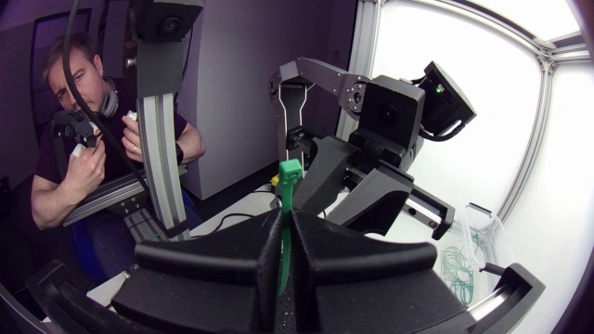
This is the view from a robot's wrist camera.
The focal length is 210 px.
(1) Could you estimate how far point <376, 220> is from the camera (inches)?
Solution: roughly 5.6 inches
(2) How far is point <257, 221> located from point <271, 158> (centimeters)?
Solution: roughly 223.3 centimeters
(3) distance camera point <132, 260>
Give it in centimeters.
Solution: roughly 38.5 centimeters
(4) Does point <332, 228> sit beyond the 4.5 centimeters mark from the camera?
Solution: yes
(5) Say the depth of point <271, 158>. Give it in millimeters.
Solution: roughly 2305 millimeters
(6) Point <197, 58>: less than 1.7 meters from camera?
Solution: yes
